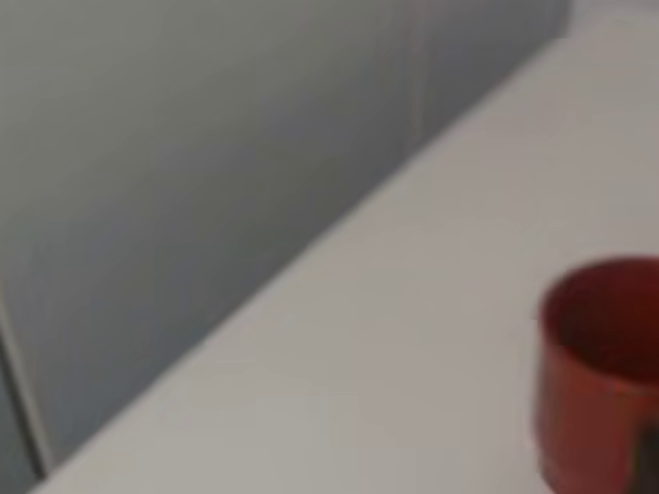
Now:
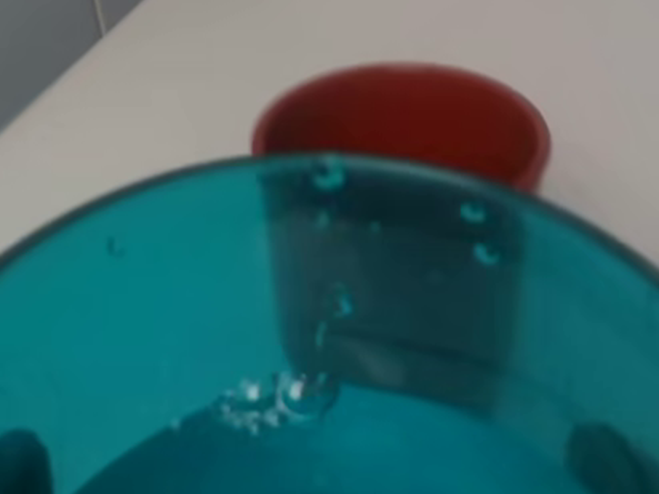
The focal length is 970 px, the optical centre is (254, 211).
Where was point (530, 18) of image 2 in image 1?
out of view
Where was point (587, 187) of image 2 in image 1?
out of view
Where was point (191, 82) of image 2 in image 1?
[456, 191]
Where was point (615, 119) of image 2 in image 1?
out of view
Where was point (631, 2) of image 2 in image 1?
out of view
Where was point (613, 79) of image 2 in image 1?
out of view
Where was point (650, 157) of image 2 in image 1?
out of view
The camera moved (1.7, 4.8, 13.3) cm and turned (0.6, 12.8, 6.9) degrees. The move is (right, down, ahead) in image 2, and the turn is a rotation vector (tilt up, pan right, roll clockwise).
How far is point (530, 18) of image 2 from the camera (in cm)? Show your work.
Same point in image 1: out of view, so can't triangulate
Depth by eye ~ 49.0 cm
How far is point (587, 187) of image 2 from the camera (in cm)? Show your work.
Same point in image 1: out of view, so can't triangulate
Depth by eye ~ 36.7 cm
